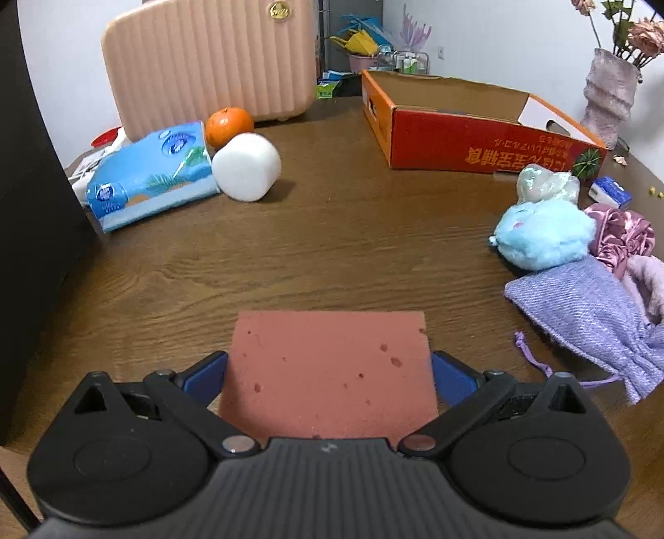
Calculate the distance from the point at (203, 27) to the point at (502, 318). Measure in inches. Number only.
18.0

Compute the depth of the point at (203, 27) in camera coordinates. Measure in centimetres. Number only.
27.6

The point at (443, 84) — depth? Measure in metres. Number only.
0.422

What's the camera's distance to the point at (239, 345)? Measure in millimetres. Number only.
145

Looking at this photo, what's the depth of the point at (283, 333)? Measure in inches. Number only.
5.9

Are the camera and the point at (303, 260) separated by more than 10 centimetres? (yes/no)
yes

